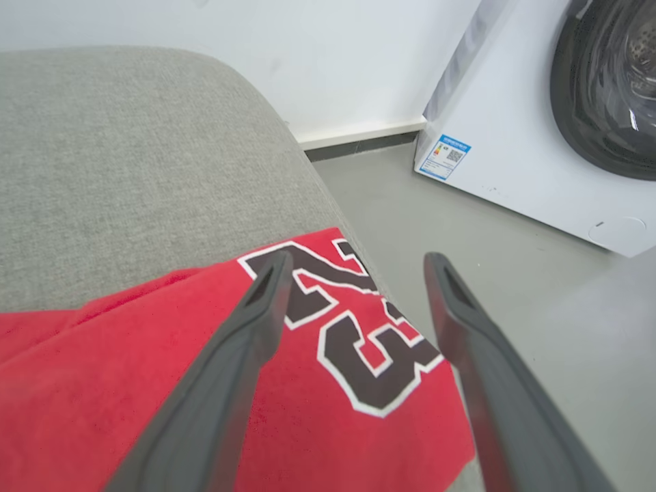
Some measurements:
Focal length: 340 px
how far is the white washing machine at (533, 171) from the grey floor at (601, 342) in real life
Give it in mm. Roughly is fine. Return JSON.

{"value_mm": 427}

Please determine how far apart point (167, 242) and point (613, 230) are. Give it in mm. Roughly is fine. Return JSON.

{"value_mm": 1003}

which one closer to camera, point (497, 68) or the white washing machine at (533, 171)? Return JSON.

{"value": "point (497, 68)"}

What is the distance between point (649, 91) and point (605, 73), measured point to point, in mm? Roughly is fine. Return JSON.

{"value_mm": 99}

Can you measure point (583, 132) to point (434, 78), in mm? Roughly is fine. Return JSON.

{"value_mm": 302}

